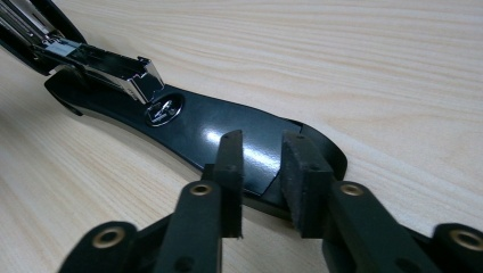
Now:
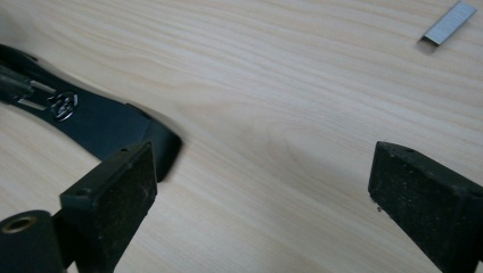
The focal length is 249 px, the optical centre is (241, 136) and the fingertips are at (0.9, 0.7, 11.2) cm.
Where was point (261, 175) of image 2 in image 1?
out of view
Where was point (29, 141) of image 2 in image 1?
[93, 157]
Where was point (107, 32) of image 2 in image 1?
[217, 49]
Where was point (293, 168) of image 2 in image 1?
out of view
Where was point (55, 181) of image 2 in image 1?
[120, 212]
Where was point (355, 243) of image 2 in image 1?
out of view
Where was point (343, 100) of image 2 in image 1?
out of view
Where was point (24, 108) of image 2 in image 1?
[105, 114]
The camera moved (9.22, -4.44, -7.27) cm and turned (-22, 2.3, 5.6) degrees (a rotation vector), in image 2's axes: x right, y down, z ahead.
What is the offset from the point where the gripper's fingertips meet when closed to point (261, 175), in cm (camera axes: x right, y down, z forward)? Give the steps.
In image 1: out of view, so can't triangulate
Depth ≈ 17.8 cm
Right of the camera = (x − centre x) × depth / focal length = (261 − 241) × 17.8 / 249 = 1.4 cm
Down from the camera = (y − centre y) × depth / focal length = (175 − 136) × 17.8 / 249 = 2.8 cm
Offset = (right, down, depth) − fingertips = (1.4, 2.8, 17.8) − (0.9, 0.7, 11.2) = (0.5, 2.1, 6.6) cm
Is that point where the fingertips would close? no
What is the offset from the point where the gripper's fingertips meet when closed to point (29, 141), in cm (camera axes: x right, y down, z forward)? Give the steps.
In image 1: (93, 157)
Lens distortion: small
Corrected for the turn = (93, 157) rotated by (22, -2.3, -5.6) degrees = (72, 75)
Disparity in y = 75 − 141 = -66 px
Pixels from centre = 75 − 136 = -61 px
Depth = (focal length × move down − pixels from centre × move ahead) / disparity = (249 × (-4.44) − (-61) × (-7.27)) / (-66) = (-1105.56 − 443.47) / (-66) = -1549.03 / (-66) = 23.5 cm
Right of the camera ≈ -20.3 cm
Down from the camera ≈ 0.5 cm
Offset = (right, down, depth) − fingertips = (-20.3, 0.5, 23.5) − (0.9, 0.7, 11.2) = (-21.2, -0.2, 12.3) cm
Is that point where the fingertips would close? no
